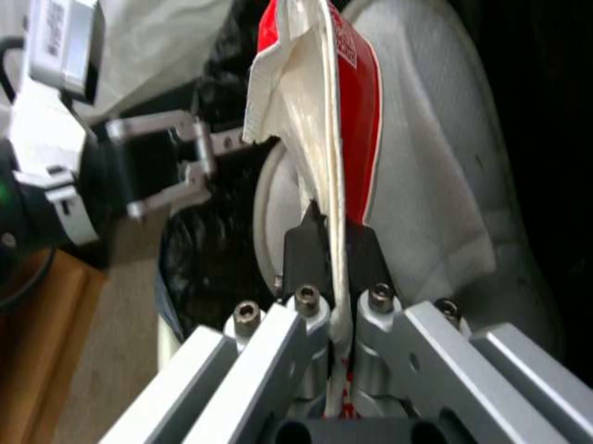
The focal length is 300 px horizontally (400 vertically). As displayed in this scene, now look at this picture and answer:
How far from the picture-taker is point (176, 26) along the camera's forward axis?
29.5 cm

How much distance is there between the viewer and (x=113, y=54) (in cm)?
32.0

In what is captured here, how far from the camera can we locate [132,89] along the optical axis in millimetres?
355

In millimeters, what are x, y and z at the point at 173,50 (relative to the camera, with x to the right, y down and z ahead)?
(-132, -136, 318)

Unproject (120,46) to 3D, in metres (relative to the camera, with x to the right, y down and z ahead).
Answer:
(-0.186, -0.136, 0.312)

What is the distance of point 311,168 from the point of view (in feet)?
0.420

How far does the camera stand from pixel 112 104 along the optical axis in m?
0.368

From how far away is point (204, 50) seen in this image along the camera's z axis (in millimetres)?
321

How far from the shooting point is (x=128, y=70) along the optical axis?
1.095 feet

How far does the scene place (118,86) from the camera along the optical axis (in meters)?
0.349

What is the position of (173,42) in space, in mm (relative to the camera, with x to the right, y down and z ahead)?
(-129, -138, 309)

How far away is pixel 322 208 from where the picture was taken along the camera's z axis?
0.126 m
